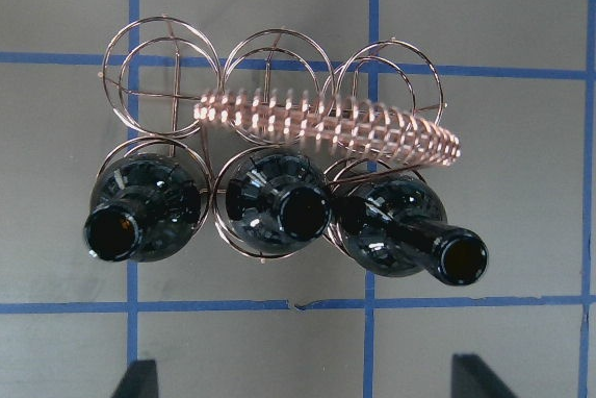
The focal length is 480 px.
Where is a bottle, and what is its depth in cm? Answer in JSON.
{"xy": [144, 216], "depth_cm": 22.2}
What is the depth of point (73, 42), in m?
0.46
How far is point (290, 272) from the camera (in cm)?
48.5
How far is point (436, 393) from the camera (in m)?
0.50
